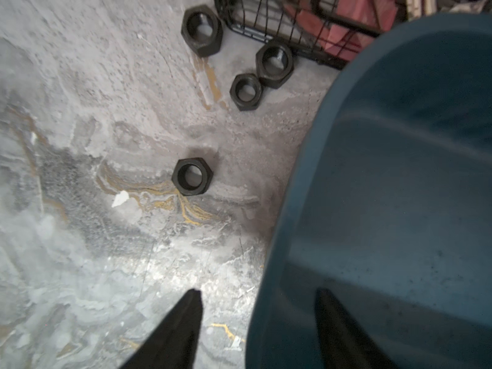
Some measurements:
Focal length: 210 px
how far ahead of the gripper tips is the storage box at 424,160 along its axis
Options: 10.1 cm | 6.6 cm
6.6 cm
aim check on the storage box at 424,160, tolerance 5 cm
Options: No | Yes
No
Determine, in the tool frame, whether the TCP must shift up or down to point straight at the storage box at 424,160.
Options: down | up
up
